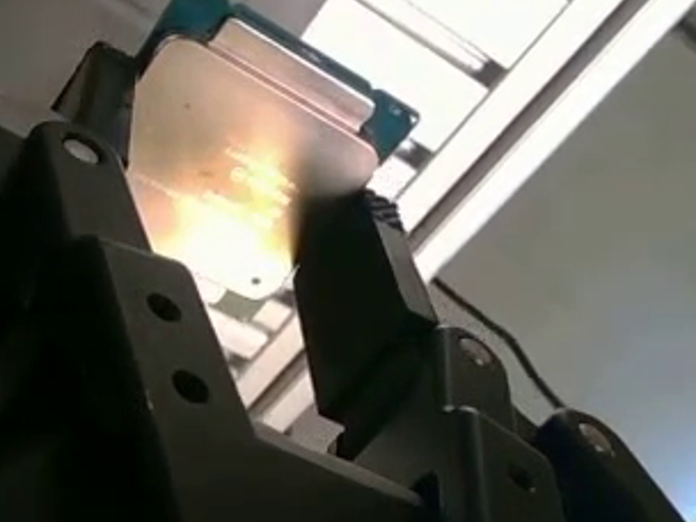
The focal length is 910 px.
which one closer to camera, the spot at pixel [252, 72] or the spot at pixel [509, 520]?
The spot at pixel [509, 520].
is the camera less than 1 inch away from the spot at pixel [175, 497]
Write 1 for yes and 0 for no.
0
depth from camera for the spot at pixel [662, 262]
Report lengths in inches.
59.0 inches.
